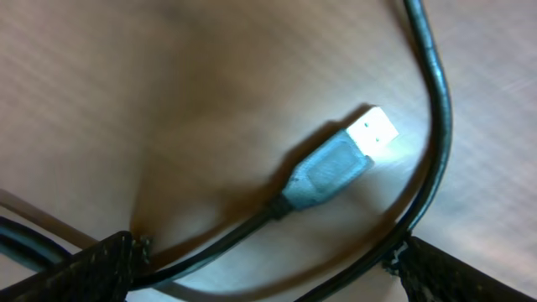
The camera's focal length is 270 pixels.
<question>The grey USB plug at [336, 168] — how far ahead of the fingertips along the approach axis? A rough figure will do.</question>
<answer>1 cm</answer>
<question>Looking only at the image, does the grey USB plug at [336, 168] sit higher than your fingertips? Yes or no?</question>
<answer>yes</answer>
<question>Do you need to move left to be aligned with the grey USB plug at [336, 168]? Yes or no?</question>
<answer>no</answer>
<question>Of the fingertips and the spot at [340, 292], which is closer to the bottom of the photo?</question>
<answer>the spot at [340, 292]</answer>
